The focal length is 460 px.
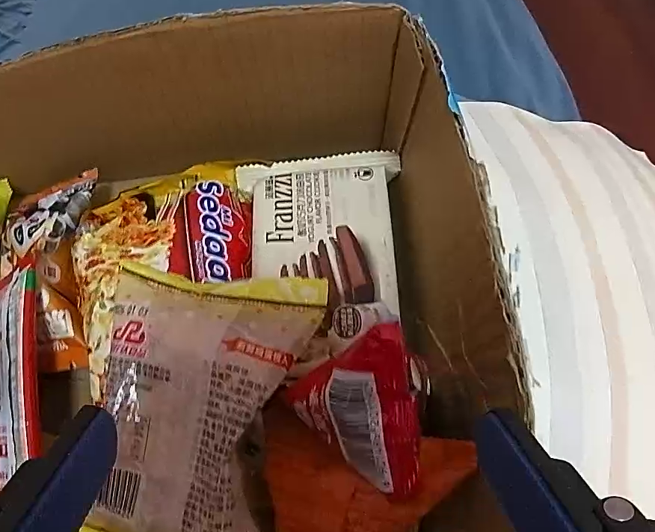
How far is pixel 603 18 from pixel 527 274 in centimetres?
170.6

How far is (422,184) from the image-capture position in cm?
18.5

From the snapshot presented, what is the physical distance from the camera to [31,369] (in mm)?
177

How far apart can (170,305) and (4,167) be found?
15.3cm

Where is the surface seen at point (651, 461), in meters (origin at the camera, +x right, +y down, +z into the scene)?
(0.184, 0.106, 0.195)

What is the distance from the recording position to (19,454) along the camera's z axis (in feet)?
0.532

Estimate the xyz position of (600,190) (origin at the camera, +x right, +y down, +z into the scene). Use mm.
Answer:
(183, -51, 268)

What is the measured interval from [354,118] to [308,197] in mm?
48

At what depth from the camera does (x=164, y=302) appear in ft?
0.545

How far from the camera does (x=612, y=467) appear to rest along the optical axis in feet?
0.642

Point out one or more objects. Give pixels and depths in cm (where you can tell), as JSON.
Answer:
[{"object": "red snack packet", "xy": [365, 401], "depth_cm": 13.2}, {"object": "Franzzi wafer pack", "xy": [328, 229], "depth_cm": 19.7}, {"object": "orange bag", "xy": [359, 512], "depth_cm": 13.6}, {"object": "clear yellow-edged bag", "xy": [193, 401]}, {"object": "striped blanket", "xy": [597, 260], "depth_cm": 23.9}]

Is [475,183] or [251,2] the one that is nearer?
[475,183]

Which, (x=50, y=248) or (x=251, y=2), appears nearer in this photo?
(x=50, y=248)

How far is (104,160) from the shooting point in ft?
0.729

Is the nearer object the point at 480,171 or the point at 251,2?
the point at 480,171

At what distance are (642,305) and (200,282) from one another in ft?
0.805

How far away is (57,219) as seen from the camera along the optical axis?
0.685 ft

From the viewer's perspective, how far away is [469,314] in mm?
146
